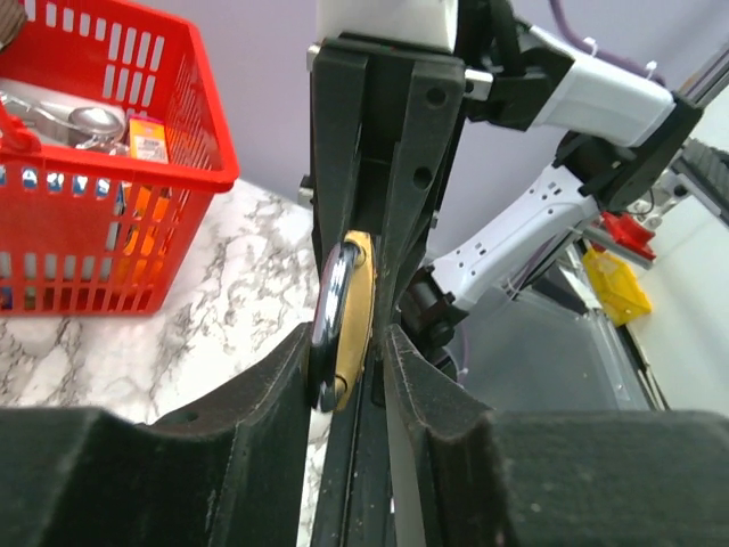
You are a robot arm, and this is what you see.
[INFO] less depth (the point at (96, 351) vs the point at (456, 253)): the point at (96, 351)
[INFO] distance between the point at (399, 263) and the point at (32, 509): 0.169m
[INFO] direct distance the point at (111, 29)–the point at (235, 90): 0.226m
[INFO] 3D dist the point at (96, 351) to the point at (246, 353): 0.159m
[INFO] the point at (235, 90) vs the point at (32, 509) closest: the point at (32, 509)
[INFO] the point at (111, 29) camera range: 0.512m
